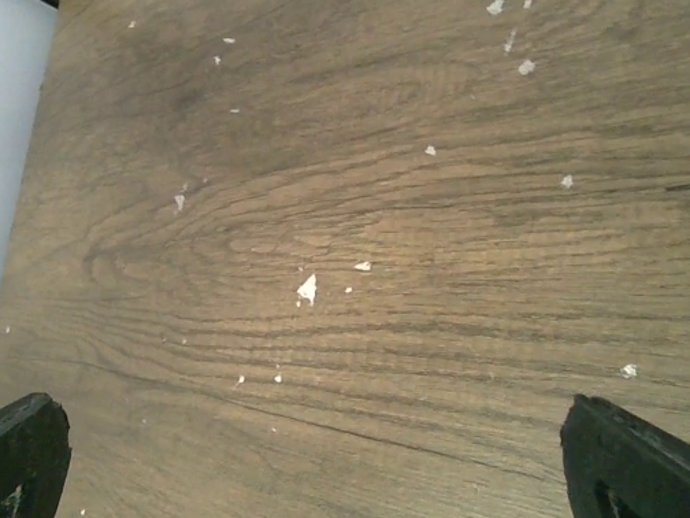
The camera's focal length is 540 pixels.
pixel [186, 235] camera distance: 16.4 in
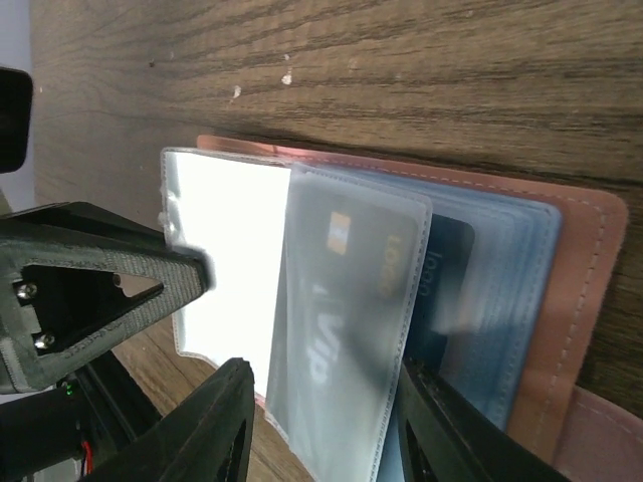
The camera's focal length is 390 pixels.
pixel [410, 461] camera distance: 3.3 in
